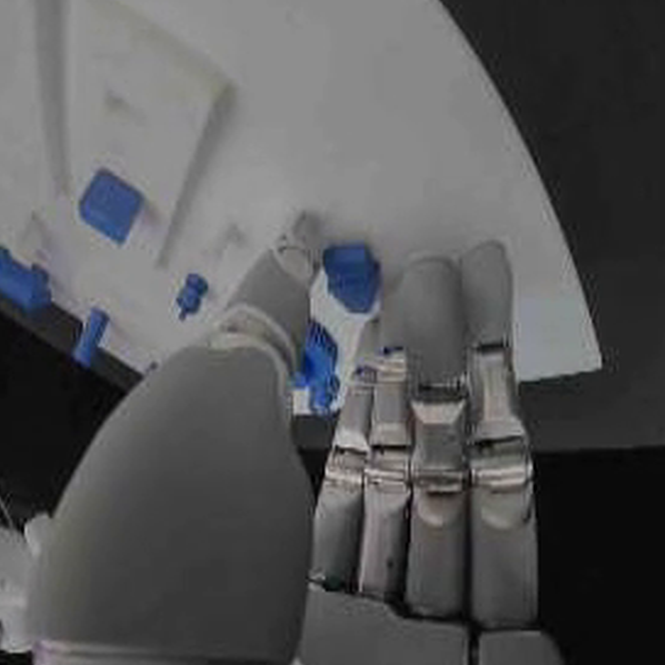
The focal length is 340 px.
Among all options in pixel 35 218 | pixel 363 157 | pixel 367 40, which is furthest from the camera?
pixel 35 218

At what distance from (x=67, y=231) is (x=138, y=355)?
0.148 m

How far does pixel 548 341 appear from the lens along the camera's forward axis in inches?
5.08

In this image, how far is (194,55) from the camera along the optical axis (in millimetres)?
83

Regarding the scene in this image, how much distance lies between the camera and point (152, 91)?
84 mm

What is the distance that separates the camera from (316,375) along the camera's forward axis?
184 mm

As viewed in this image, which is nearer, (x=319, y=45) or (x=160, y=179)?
(x=319, y=45)

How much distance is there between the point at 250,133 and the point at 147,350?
232 millimetres

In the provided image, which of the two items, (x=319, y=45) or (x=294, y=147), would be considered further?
(x=294, y=147)

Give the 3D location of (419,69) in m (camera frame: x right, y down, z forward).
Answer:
(0.023, -0.055, 0.076)

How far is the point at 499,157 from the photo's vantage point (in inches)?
3.40

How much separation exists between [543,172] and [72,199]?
21.1cm

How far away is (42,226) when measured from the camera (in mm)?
170

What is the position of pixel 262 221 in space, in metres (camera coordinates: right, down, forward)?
(-0.027, -0.036, 0.130)

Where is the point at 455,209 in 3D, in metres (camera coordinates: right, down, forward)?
(0.040, -0.033, 0.103)

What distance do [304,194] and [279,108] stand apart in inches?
1.08

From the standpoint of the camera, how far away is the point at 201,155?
0.366ft

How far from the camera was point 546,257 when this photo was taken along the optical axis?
0.338ft

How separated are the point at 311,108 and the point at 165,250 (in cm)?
11.0

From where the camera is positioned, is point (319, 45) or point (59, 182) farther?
point (59, 182)

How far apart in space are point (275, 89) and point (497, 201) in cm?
7.1

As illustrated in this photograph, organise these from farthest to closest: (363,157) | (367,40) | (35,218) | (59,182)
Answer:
(35,218)
(59,182)
(363,157)
(367,40)

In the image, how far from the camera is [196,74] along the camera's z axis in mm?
82
